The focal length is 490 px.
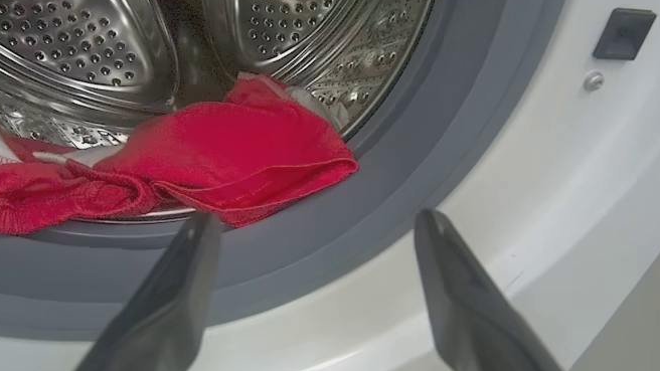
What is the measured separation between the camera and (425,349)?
0.305 meters

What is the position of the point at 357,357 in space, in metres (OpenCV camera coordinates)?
(0.018, 0.109, 0.309)

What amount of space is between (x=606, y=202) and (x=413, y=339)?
136 millimetres

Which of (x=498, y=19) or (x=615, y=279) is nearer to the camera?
(x=498, y=19)

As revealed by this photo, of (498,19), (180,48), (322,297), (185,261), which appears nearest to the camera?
(185,261)

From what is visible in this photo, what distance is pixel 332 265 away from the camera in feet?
0.857

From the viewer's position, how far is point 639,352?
69.5cm

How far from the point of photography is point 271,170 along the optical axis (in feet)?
0.946

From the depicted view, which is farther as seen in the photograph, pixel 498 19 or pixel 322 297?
pixel 322 297

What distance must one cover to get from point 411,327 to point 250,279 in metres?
0.113

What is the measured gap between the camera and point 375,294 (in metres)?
0.287

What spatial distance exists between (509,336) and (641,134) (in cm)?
21.9

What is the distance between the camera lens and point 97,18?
0.494 m

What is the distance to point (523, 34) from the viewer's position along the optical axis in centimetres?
20.1

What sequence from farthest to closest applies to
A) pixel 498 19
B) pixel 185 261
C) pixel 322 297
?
1. pixel 322 297
2. pixel 498 19
3. pixel 185 261

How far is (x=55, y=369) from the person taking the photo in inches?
9.92

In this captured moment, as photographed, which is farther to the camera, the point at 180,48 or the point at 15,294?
the point at 180,48

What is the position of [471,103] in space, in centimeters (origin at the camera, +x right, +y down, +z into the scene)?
(6.3, -3.6, 21.9)

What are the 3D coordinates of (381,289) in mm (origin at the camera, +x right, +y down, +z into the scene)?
(30, 61, 285)

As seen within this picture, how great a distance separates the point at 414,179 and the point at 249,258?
97 millimetres

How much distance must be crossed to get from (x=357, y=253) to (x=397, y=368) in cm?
9.7

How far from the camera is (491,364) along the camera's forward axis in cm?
7.1

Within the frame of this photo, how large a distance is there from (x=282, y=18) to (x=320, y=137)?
27.9 centimetres
